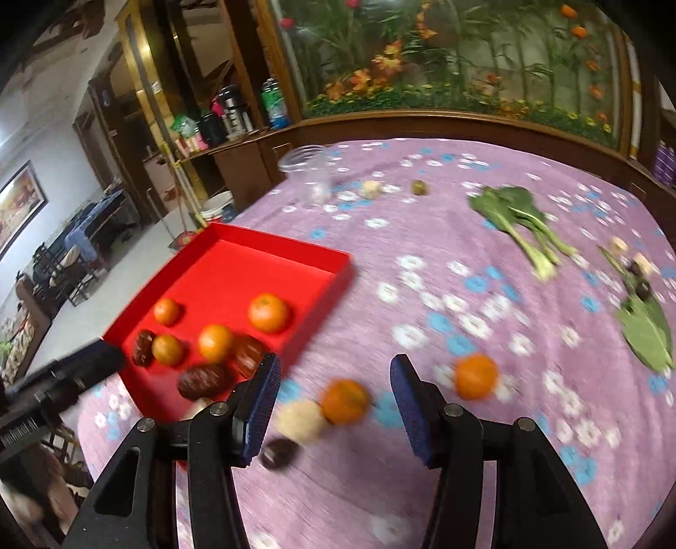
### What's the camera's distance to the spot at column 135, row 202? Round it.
About 105 inches

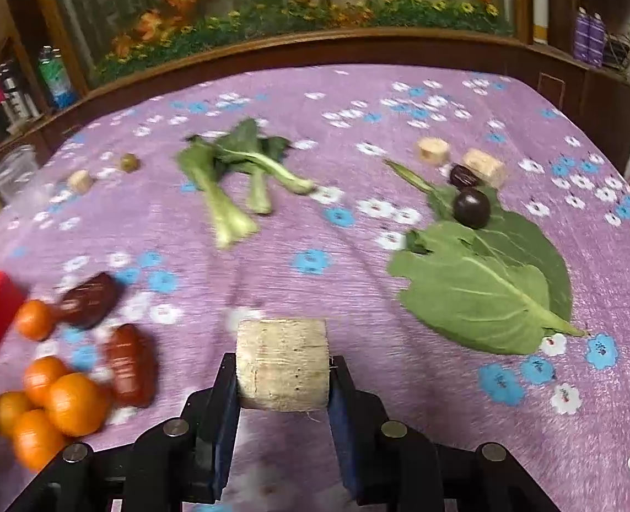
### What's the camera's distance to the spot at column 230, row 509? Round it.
About 5 inches

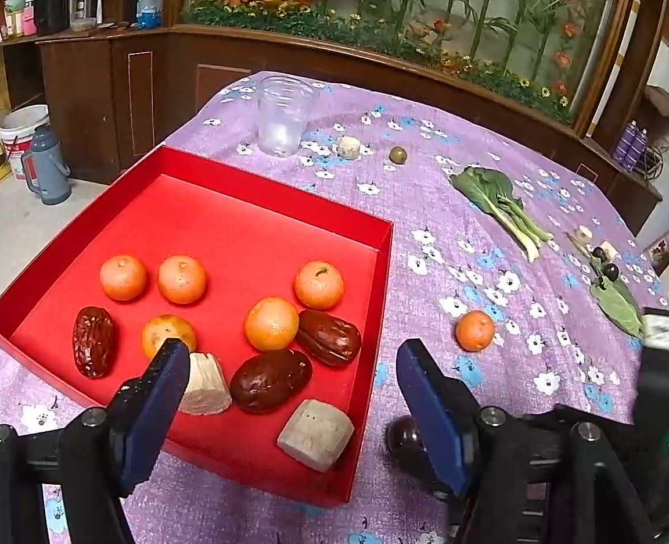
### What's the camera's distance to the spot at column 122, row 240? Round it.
About 10 inches

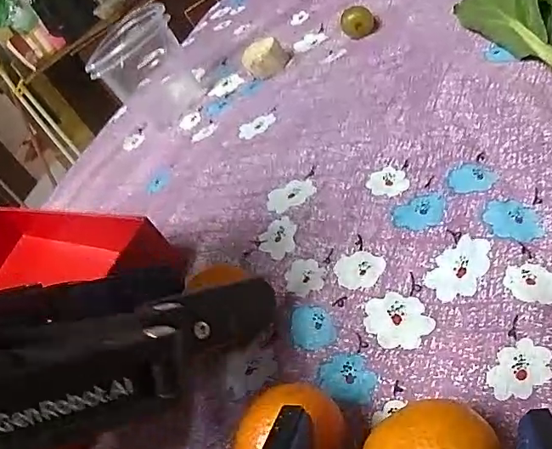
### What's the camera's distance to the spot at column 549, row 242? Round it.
About 6 inches

